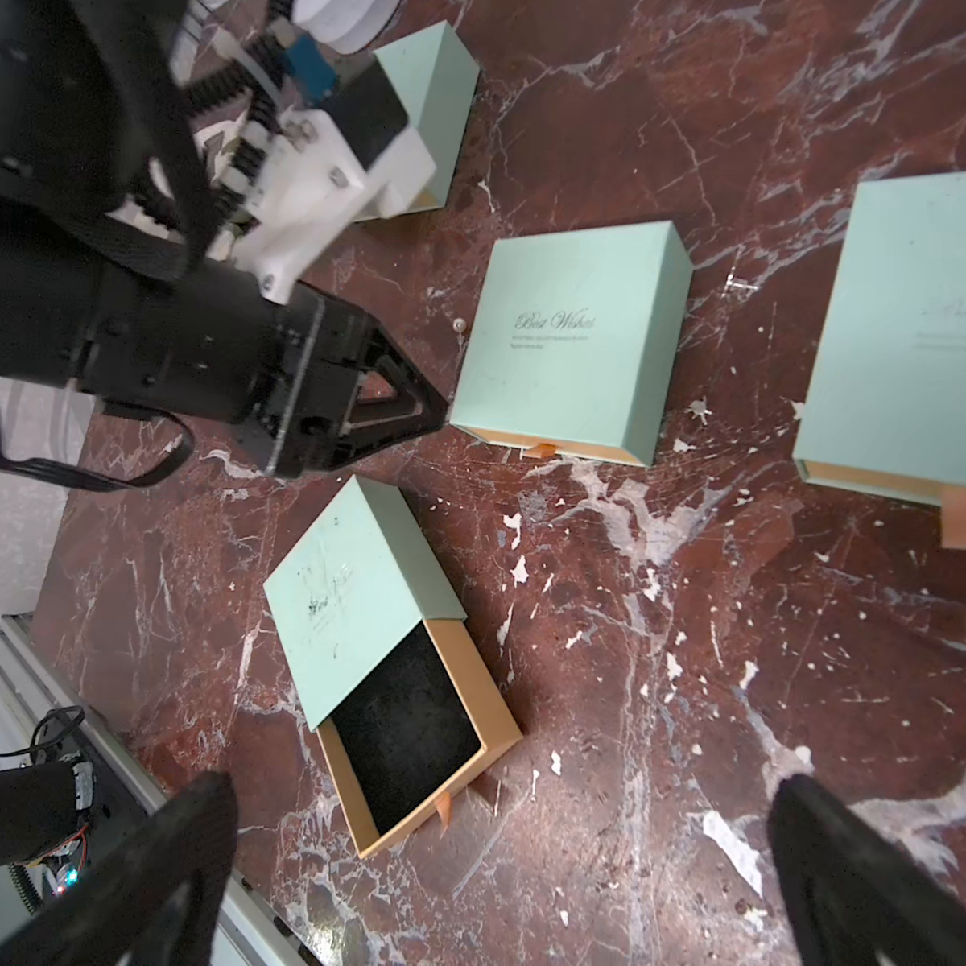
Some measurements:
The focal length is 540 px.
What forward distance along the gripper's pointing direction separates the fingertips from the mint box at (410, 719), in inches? Approx. 5.0 inches.
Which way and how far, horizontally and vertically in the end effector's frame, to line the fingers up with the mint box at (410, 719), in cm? 4.4 centimetres left, 12.5 centimetres down.
